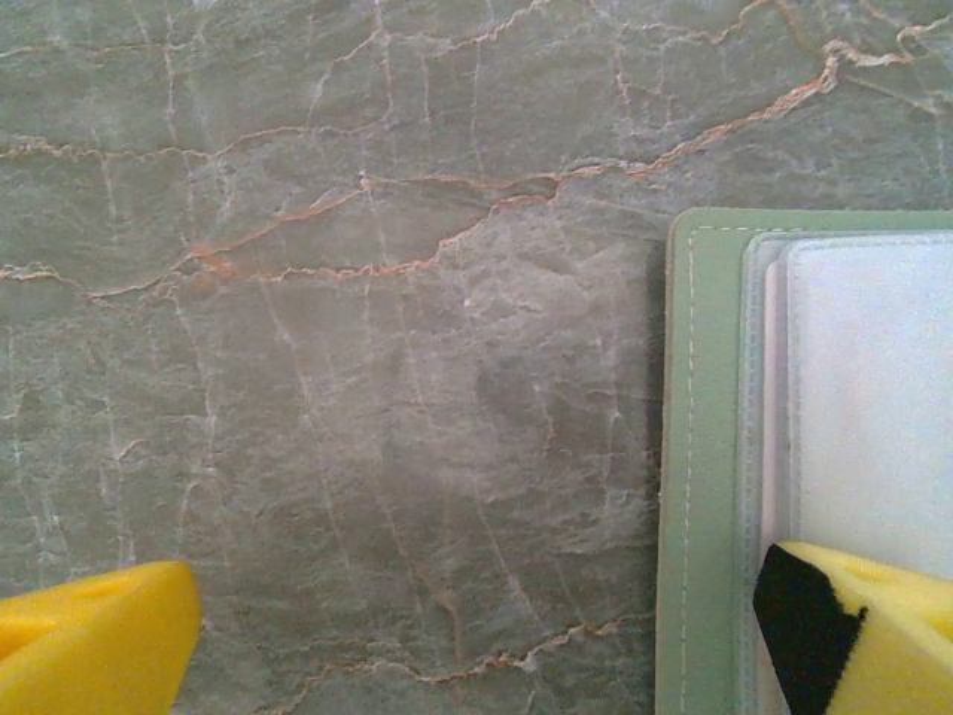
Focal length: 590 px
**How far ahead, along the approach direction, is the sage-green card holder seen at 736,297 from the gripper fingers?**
3 cm

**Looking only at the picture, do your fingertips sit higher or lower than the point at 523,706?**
higher

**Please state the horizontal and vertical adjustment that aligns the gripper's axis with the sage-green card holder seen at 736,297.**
right: 5 cm and up: 4 cm

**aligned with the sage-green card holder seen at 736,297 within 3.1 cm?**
nope

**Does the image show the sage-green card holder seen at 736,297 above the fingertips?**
yep

